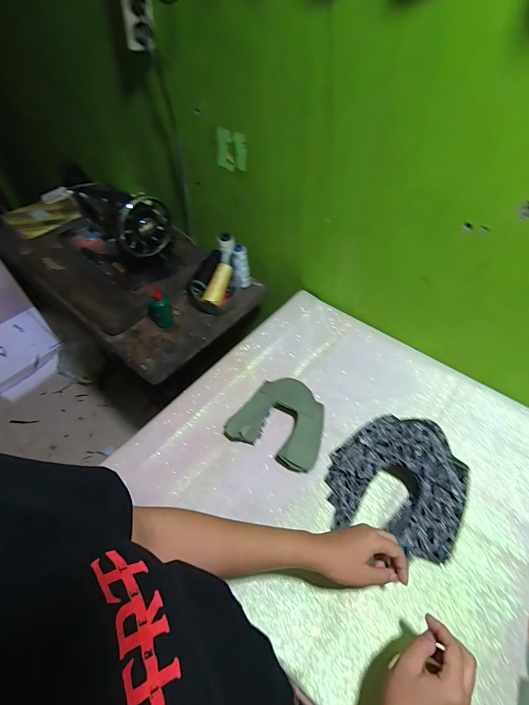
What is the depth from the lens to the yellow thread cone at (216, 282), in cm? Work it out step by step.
Opposite edges: (227, 263), (211, 304)
Physical span across the line of sight ≈ 10.6 cm
Apparent span = √((227 - 211)² + (304 - 263)²) = 44 px
Focal length ≈ 350 px
Depth = focal length · physical span / apparent span = 350 · 10.6 / 44 = 84.3 cm
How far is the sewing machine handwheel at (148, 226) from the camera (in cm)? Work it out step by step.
Opposite edges: (143, 195), (143, 259)
Physical span across the line of sight ≈ 14.9 cm
Apparent span = 259 - 195 = 64 px
Depth = focal length · physical span / apparent span = 350 · 14.9 / 64 = 81.5 cm
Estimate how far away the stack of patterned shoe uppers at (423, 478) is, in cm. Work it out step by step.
Opposite edges: (408, 418), (408, 558)
Physical span across the line of sight ≈ 22.0 cm
Apparent span = 558 - 418 = 140 px
Depth = focal length · physical span / apparent span = 350 · 22.0 / 140 = 55.0 cm
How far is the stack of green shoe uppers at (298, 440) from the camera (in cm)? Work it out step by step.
Opposite edges: (227, 419), (315, 463)
Physical span across the line of sight ≈ 18.2 cm
Apparent span = √((315 - 227)² + (463 - 419)²) = 98 px
Depth = focal length · physical span / apparent span = 350 · 18.2 / 98 = 65.0 cm
